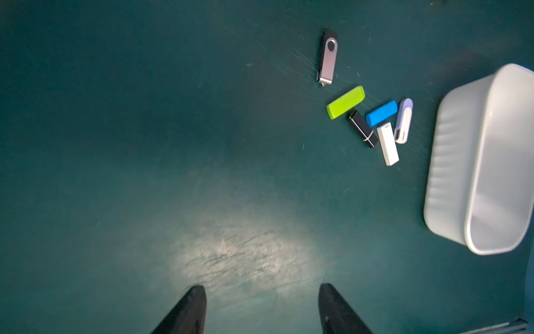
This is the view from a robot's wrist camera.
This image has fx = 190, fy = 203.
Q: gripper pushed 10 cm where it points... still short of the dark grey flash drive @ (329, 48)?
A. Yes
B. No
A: A.
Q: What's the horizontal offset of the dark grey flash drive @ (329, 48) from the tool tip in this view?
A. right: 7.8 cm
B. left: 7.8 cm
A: A.
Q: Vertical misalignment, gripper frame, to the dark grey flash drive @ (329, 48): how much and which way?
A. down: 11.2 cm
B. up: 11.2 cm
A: B.
